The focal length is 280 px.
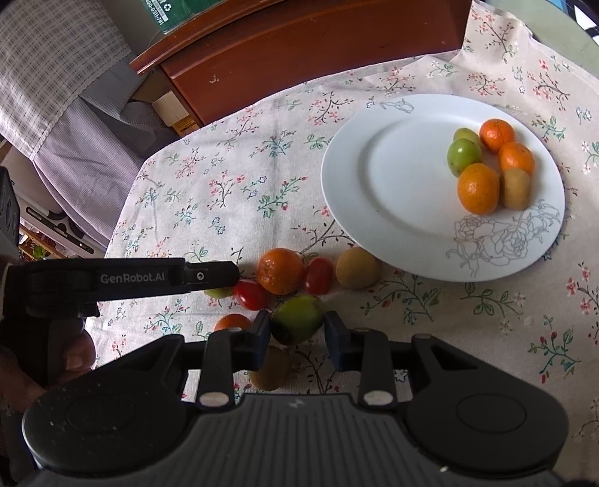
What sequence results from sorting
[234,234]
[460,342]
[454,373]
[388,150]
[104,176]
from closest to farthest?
1. [454,373]
2. [460,342]
3. [388,150]
4. [234,234]
5. [104,176]

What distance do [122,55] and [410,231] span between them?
2.363ft

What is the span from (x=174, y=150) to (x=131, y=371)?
1.368 feet

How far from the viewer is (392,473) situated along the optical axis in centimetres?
3.5

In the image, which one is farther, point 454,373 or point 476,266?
point 476,266

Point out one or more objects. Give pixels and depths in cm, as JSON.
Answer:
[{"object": "tan fruit", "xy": [358, 267], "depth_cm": 17.0}, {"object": "kiwi", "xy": [271, 369], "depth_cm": 15.9}, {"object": "white plate", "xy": [344, 180], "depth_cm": 21.3}]

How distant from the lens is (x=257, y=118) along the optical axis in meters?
0.34

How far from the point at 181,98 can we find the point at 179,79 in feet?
0.13

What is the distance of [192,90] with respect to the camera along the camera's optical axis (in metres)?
0.34

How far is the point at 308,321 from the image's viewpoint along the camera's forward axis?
0.14 meters

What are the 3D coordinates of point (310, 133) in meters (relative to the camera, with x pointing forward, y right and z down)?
(0.286, 0.016, -0.129)

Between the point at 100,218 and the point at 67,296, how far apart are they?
2.083ft

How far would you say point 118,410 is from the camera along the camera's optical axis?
45mm

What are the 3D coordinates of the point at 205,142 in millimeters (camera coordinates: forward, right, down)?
(369, -131, -159)

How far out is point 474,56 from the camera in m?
0.23

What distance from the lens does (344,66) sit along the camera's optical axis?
311mm

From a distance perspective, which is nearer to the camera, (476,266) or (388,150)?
(476,266)

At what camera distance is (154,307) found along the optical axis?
24.9 centimetres
